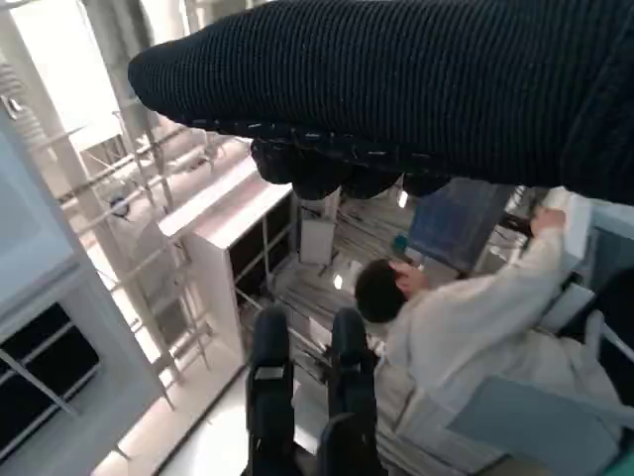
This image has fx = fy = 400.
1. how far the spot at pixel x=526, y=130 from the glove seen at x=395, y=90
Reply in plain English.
Estimated: 0.9 inches.
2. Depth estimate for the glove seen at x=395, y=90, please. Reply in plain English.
It's roughly 2.7 inches from the lens.
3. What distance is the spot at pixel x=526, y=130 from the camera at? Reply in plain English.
Estimated at 2.4 inches.
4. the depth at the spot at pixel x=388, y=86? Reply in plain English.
2.7 inches or so.
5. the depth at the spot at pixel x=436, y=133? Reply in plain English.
It's about 2.7 inches away.
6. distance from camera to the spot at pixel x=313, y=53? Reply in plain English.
Estimated at 2.8 inches.
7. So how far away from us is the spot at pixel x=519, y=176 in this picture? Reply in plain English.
About 2.6 inches from the camera.
